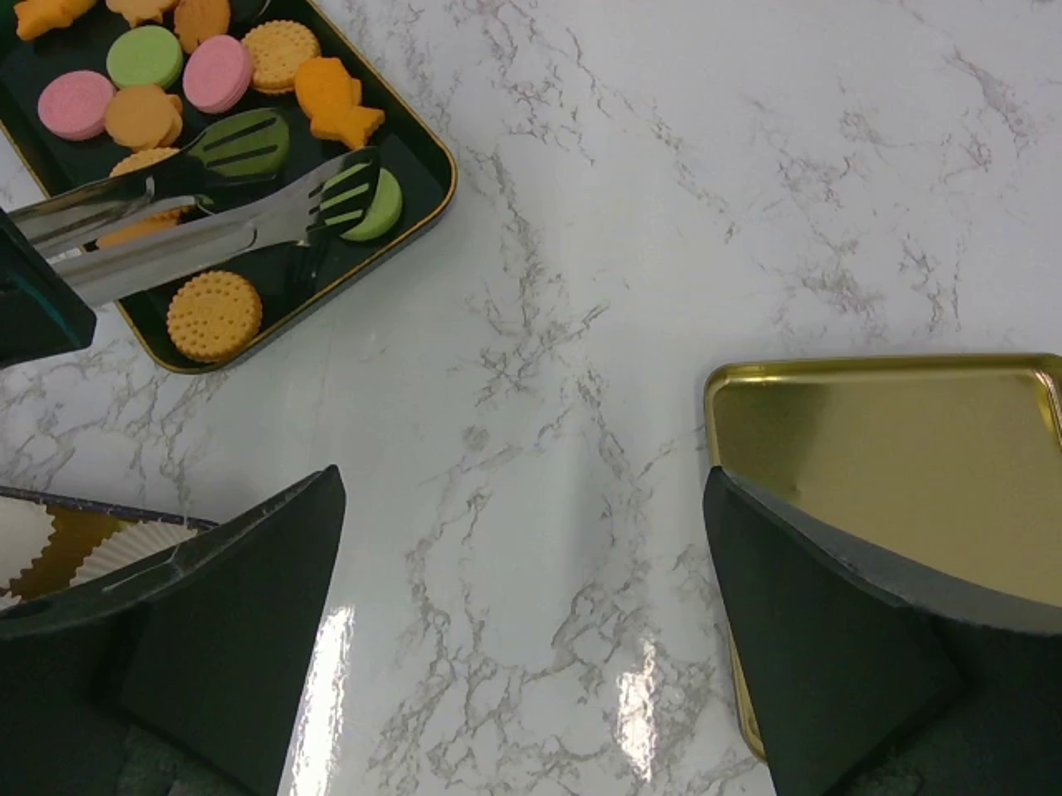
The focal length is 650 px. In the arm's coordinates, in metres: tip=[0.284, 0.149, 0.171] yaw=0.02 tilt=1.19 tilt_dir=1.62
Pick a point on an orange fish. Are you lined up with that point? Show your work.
Orange fish: pixel (341, 97)
Spot straight below the gripper: (543, 553)
Gap right in the picture ≈ -0.109 m
Gap up in the picture ≈ 0.245 m
Picture right, in the arm's axes = (cos(yaw), sin(yaw)) = (cos(0.02), sin(0.02)) = (1.000, 0.020)
Picture up, in the arm's axes = (-sin(yaw), cos(yaw)) = (-0.020, 1.000)
Move = gap right · picture right + gap up · picture up = -0.109 · (1.000, 0.020) + 0.245 · (-0.020, 1.000) = (-0.114, 0.243) m
Target = tip + move = (0.284, 0.149) + (-0.114, 0.243) = (0.170, 0.392) m
Length of the move = √((-0.114)² + 0.243²) = 0.268 m
Lined up (within 0.02 m)? 0.268 ≥ 0.02, so no
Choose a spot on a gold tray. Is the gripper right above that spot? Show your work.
Gold tray: pixel (896, 448)
Spot straight below the gripper: (543, 553)
Gap right in the picture ≈ 0.168 m
Gap up in the picture ≈ 0.047 m
Picture right, in the arm's axes = (cos(yaw), sin(yaw)) = (cos(0.02), sin(0.02)) = (1.000, 0.020)
Picture up, in the arm's axes = (-sin(yaw), cos(yaw)) = (-0.020, 1.000)
Move = gap right · picture right + gap up · picture up = 0.168 · (1.000, 0.020) + 0.047 · (-0.020, 1.000) = (0.167, 0.050) m
Target = tip + move = (0.284, 0.149) + (0.167, 0.050) = (0.451, 0.199) m
Length of the move = √(0.167² + 0.050²) = 0.174 m
Lined up (within 0.02 m)? 0.174 ≥ 0.02, so no
